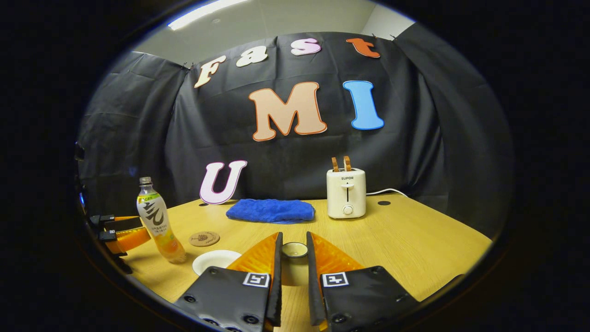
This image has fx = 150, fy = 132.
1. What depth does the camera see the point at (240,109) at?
Roughly 0.766m
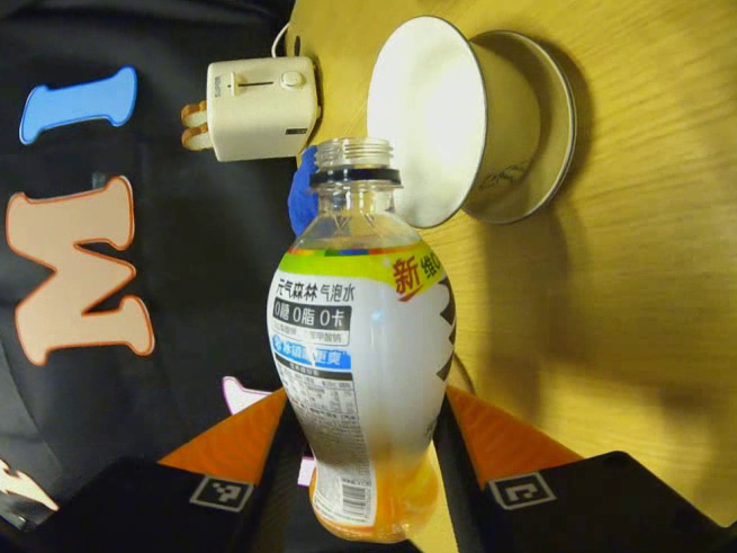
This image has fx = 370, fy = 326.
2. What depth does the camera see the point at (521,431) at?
Roughly 0.096m
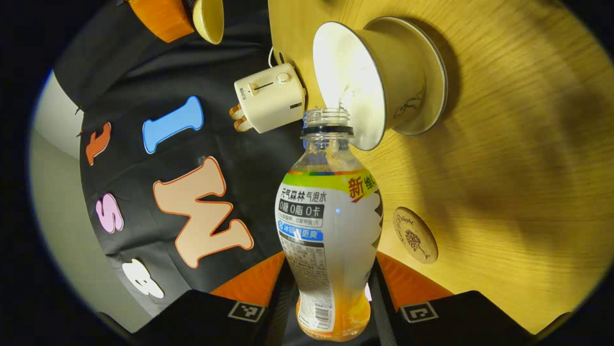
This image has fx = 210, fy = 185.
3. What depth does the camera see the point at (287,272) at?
Roughly 0.108m
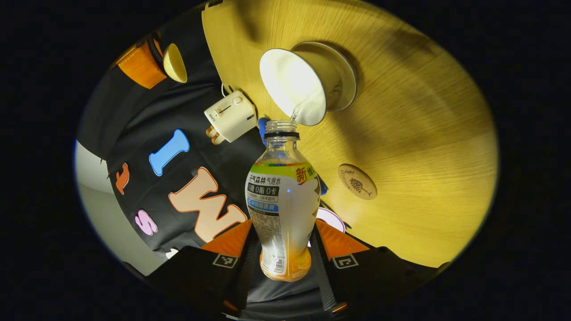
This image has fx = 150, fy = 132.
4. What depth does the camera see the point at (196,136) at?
Roughly 0.615m
